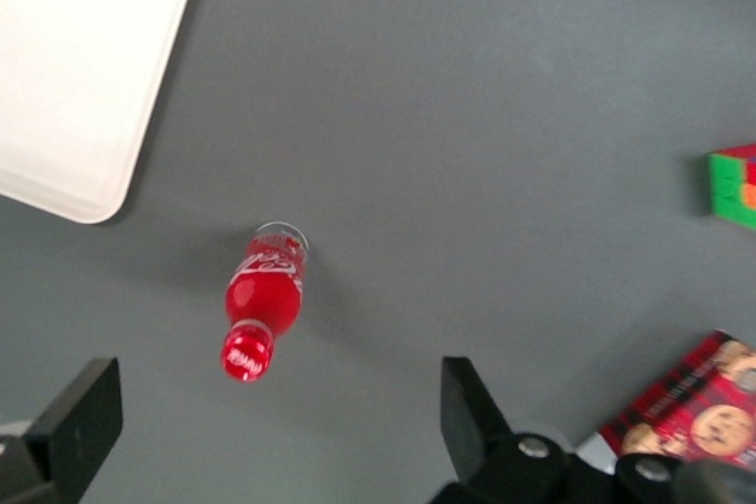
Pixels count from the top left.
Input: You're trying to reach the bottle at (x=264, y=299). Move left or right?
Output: left
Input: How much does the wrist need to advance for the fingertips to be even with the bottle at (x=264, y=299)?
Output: roughly 196 mm
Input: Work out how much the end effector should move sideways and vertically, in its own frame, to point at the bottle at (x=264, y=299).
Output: left: 21 mm, then down: 50 mm
